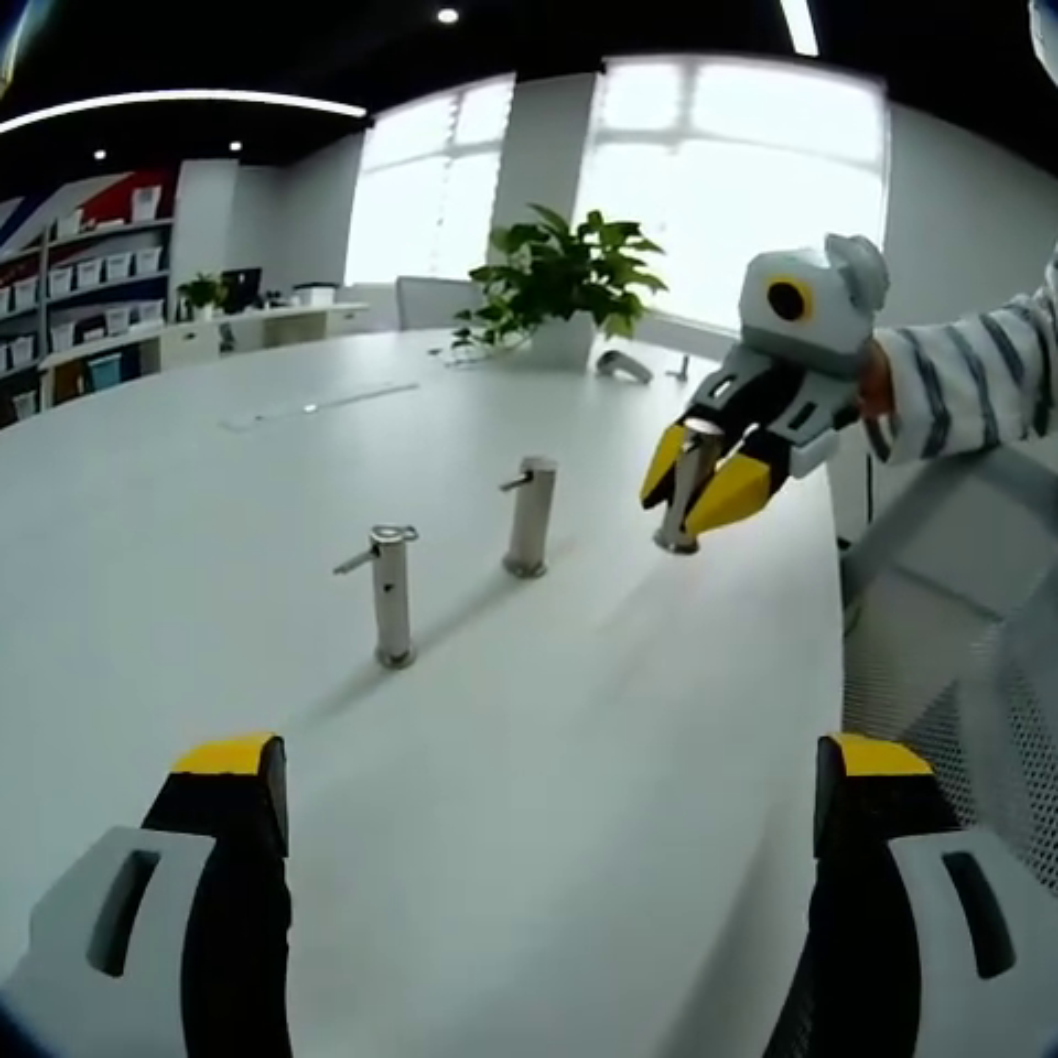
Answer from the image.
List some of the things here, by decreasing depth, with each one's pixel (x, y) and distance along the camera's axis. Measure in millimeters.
1. black computer monitor: [241, 289]; 2639 mm
2. green potted plant: [206, 292]; 2162 mm
3. green potted plant: [556, 285]; 859 mm

